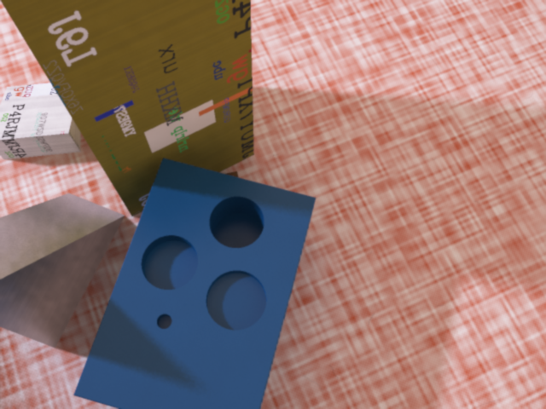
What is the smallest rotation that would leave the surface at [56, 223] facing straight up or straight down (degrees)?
around 55 degrees
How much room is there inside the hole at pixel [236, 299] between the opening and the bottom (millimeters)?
around 7 mm
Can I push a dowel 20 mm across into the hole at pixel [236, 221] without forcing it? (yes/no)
yes
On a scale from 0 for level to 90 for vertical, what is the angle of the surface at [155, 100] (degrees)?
around 90 degrees
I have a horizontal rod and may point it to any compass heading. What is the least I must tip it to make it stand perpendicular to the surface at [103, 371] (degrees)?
around 90 degrees
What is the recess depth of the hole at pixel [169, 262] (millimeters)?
around 12 mm
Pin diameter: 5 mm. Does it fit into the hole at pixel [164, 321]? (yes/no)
yes
